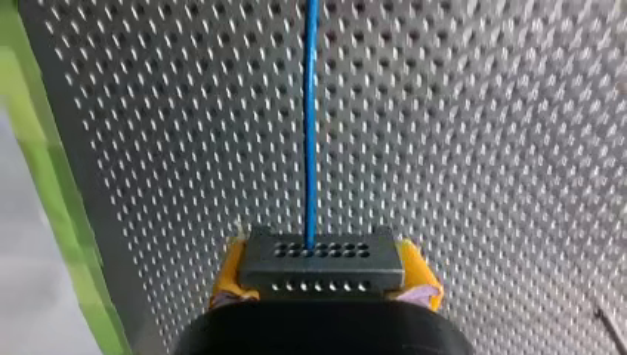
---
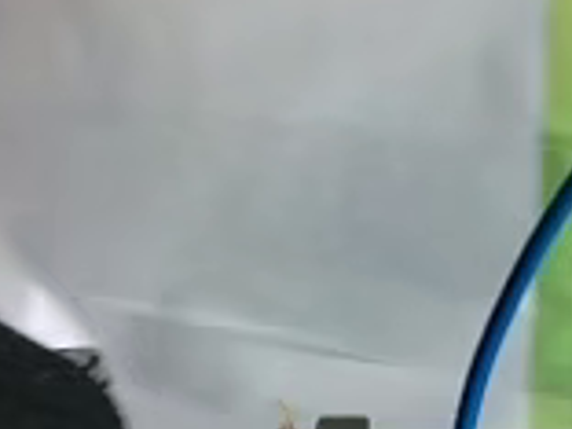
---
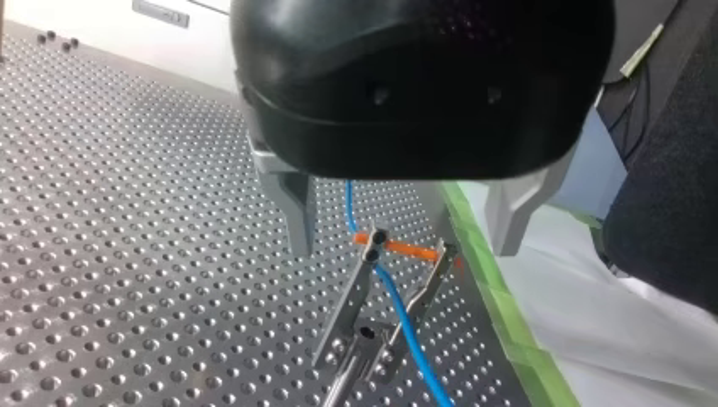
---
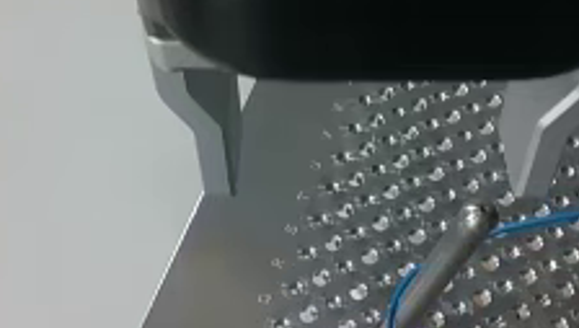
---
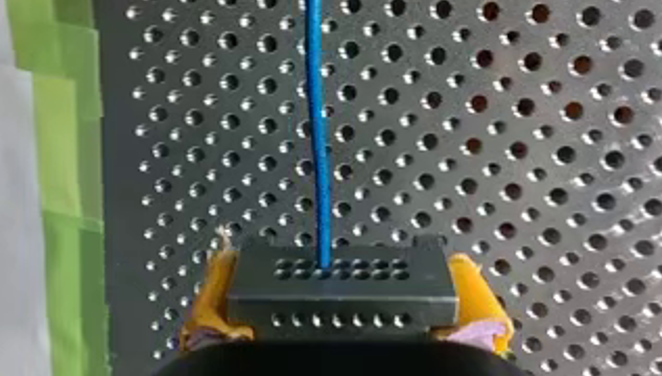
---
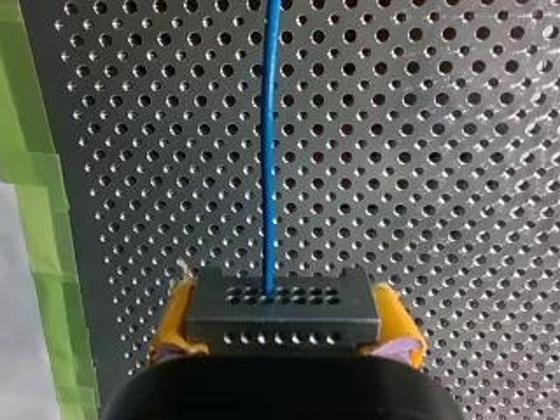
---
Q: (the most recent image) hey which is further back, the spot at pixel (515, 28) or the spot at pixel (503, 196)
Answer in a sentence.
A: The spot at pixel (503, 196) is further.
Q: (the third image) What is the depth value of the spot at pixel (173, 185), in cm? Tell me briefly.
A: 47.6 cm from the camera.
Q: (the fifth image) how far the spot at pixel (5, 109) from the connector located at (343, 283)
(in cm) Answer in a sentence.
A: My estimate is 30.8 cm.
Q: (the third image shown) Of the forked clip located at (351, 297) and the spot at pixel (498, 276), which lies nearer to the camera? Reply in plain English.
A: The forked clip located at (351, 297), by the look of it.
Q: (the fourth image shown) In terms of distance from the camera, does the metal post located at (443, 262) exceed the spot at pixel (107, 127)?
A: No.
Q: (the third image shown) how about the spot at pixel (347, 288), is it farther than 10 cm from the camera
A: Yes.
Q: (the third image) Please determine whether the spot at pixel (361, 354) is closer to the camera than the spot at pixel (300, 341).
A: Yes.
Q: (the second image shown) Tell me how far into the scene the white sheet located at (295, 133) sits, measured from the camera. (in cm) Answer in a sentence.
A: The white sheet located at (295, 133) sits about 51.0 cm away.
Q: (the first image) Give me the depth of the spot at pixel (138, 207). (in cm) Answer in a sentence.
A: I'd estimate 43.8 cm.
